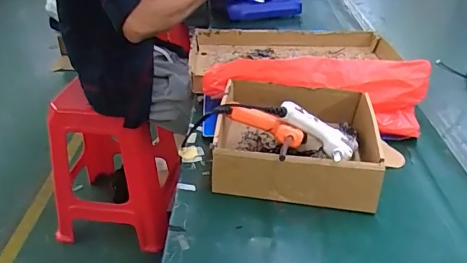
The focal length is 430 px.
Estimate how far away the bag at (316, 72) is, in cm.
69.0
